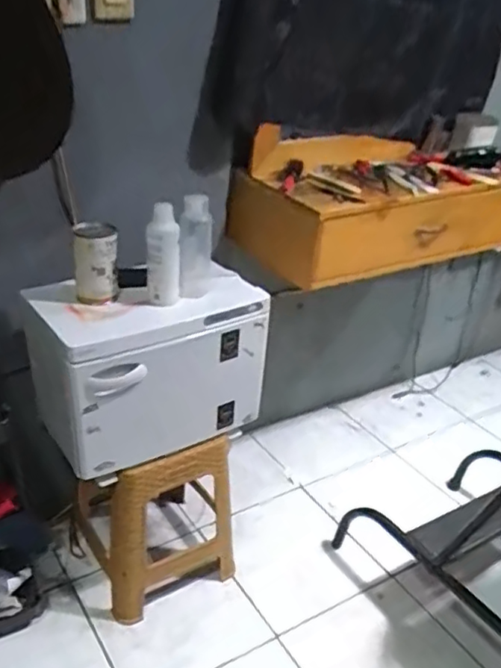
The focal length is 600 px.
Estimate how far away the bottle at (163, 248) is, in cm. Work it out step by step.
Endpoints: (161, 202), (165, 306)
Real size ~ 20.5 cm
Size in pixels = sqrt((165 - 161)**2 + (306 - 202)**2) = 104 px
Distance from the camera = focal length * real size / size in pixels = 600 * 20.5 / 104 = 118.3 cm
